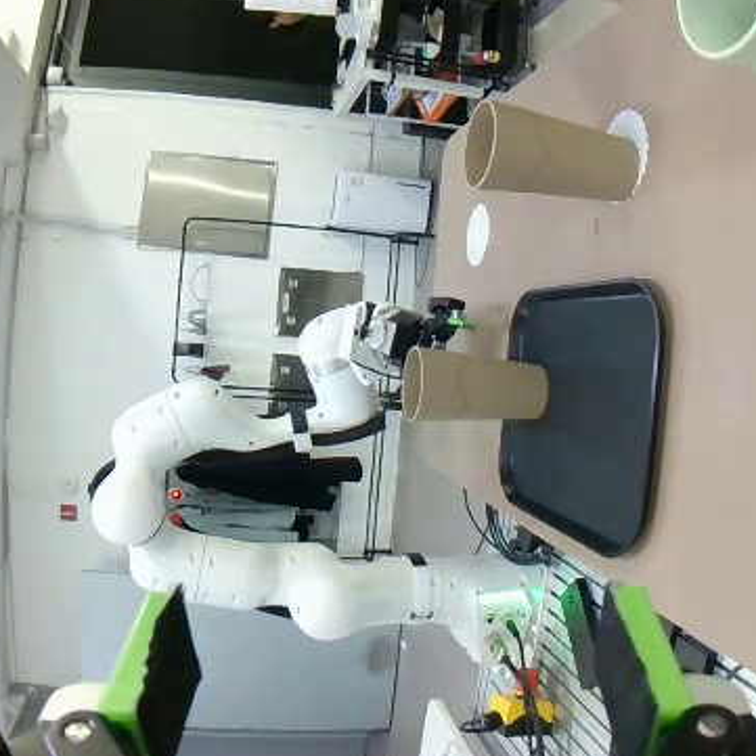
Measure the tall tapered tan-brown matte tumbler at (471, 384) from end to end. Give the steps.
Physical span ≈ 16.8 cm
Edges: (405, 384), (547, 384)
Apparent span = 547 − 405 = 142 px
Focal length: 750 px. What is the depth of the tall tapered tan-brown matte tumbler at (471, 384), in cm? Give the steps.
Distance = focal length × physical span ÷ apparent span = 750 × 16.8 ÷ 142 = 88.7 cm
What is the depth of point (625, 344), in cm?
69.5
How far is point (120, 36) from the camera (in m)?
4.51
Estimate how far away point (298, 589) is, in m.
1.09
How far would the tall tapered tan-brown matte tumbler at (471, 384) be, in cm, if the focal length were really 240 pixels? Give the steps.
Distance = focal length × physical span ÷ apparent span = 240 × 16.8 ÷ 142 = 28.4 cm
